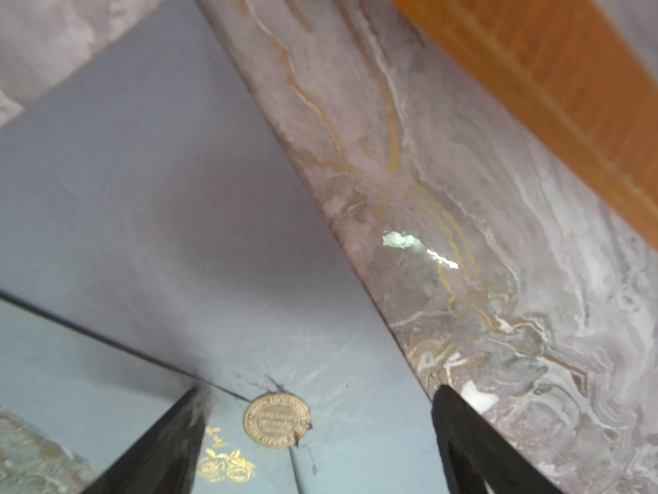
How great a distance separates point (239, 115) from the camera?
6.8cm

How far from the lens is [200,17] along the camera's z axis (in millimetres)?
60

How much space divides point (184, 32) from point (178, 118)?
17 mm

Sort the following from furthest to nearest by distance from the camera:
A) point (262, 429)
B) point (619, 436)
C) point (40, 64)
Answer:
point (619, 436)
point (262, 429)
point (40, 64)

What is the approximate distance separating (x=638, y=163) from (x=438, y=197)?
4.2cm

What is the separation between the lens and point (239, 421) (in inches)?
4.05

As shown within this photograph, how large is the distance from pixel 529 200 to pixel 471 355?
5.8cm

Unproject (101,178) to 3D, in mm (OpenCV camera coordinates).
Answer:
(-57, -16, 67)

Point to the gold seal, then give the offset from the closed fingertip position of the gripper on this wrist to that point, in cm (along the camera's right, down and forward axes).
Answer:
(277, 420), offset (-1.7, 1.3, 1.0)

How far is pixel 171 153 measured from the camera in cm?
6.8

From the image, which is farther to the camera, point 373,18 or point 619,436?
point 619,436

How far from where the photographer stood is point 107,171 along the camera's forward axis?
0.067 m

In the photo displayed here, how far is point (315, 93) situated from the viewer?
6.9 cm

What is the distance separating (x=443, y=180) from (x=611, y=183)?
0.119ft

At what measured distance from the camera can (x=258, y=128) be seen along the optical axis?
7.0 cm

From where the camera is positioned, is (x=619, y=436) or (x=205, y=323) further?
(x=619, y=436)

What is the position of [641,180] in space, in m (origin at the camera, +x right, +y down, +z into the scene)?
(0.070, -0.014, 0.064)

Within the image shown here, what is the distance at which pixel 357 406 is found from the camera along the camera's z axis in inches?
4.36
